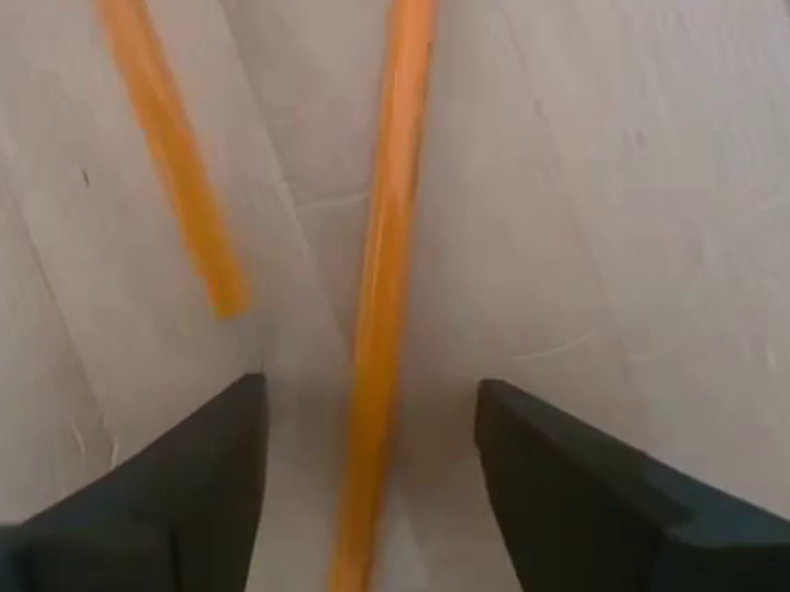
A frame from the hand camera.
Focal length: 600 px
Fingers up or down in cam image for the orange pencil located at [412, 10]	up
